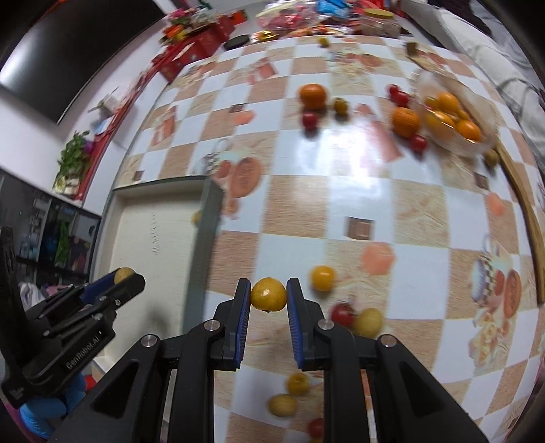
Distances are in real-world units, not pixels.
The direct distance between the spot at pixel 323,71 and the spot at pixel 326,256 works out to 287 mm.
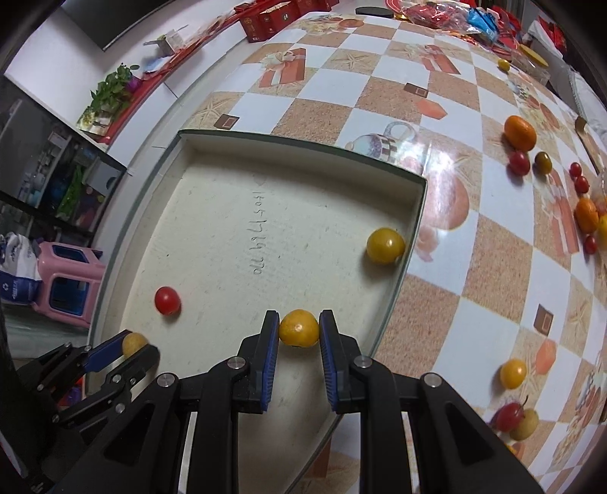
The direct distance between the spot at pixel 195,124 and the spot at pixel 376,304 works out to 258 mm.
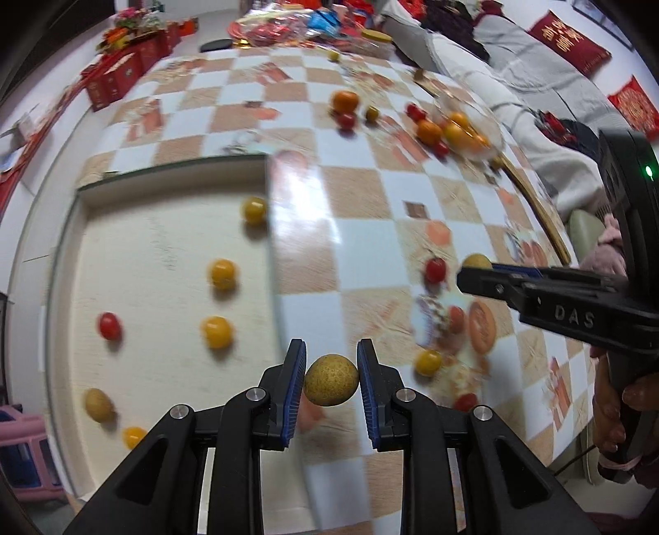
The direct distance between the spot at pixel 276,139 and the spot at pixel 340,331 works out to 211 mm.
